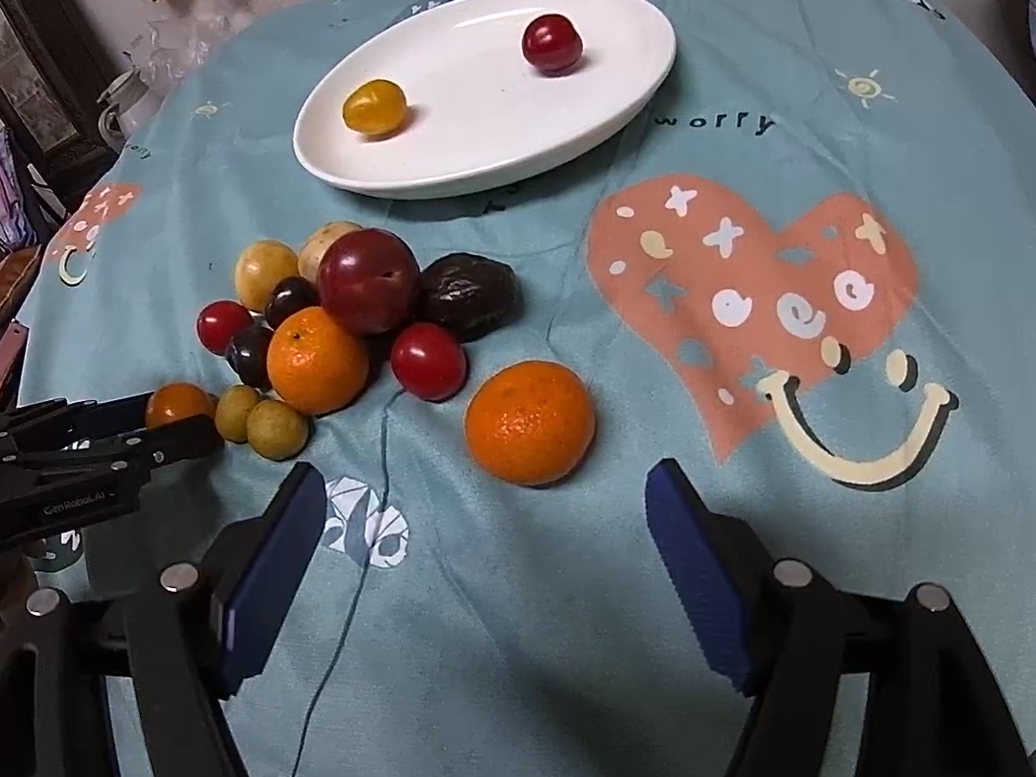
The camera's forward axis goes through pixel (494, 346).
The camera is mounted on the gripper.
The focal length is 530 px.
### Using the camera axes x right, y up, z backward, what are the x, y, z coordinates of the lone mandarin in millimeters?
(13, -30, -167)

